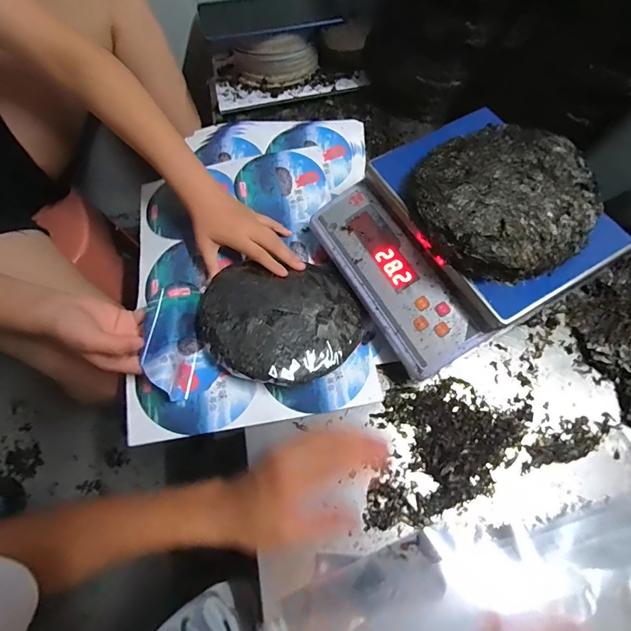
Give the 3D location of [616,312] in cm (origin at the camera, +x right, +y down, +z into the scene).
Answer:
(41.0, -0.4, 50.9)

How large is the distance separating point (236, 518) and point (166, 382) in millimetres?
176

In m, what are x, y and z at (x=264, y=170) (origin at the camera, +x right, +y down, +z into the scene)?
(-0.086, -0.245, 0.648)

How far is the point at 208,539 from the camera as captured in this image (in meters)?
0.332

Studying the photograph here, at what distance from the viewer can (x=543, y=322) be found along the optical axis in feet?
1.736

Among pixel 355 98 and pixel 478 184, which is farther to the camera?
pixel 355 98

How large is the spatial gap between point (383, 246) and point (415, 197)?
8.1cm

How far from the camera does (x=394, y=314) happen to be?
47.8 centimetres

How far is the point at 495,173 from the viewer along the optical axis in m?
0.448

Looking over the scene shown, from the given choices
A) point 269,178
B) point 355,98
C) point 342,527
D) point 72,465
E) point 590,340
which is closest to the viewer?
point 342,527

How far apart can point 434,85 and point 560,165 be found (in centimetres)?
29.1

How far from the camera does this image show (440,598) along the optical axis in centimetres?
39.5

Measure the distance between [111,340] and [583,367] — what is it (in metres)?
0.588

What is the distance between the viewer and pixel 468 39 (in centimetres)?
57.3

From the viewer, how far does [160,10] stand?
27.44 inches

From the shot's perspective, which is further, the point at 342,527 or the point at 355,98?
the point at 355,98

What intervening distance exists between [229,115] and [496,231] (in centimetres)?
53.2

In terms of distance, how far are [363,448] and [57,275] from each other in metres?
0.663

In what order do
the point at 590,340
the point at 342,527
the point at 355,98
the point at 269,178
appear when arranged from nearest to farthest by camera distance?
1. the point at 342,527
2. the point at 590,340
3. the point at 269,178
4. the point at 355,98

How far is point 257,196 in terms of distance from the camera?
625 mm

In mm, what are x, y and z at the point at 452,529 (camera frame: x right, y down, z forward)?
(159, 248, 433)

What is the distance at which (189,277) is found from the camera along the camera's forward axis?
0.558m
